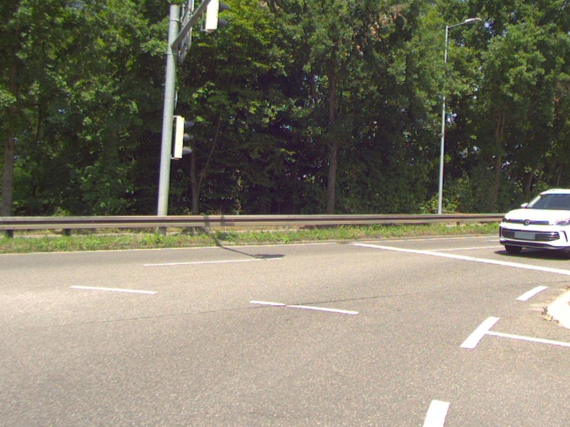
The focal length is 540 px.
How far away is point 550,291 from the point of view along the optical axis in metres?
8.11

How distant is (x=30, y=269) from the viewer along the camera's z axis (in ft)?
31.5

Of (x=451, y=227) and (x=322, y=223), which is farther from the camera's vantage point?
(x=451, y=227)

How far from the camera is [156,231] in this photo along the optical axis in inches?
579

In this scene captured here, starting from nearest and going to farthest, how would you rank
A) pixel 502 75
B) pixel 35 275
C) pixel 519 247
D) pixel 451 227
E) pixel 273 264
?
pixel 35 275
pixel 273 264
pixel 519 247
pixel 451 227
pixel 502 75

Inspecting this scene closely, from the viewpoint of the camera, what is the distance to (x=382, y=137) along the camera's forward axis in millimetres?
24165

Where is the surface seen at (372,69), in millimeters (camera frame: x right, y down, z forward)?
(3066, -4841, 18882)

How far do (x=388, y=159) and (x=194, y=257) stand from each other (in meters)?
14.5

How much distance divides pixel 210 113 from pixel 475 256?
1298 cm

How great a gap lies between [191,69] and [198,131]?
2963 millimetres

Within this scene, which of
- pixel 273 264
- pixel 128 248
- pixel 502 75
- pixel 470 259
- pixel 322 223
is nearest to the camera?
pixel 273 264

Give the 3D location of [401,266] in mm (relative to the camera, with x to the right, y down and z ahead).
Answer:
(2199, 956, 10319)

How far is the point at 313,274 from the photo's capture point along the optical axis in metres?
9.23

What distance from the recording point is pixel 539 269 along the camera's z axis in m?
10.2

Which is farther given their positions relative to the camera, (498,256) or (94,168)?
(94,168)

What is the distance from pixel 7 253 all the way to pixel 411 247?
9463 millimetres

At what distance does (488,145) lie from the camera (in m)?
27.4

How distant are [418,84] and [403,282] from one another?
38.7 feet

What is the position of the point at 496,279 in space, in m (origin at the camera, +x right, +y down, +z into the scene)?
(3.48, 1.05, 9.00)

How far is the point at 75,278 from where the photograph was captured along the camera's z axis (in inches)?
342

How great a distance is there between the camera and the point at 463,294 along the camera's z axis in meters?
7.67

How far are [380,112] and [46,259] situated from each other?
17.3m

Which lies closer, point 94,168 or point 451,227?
point 94,168
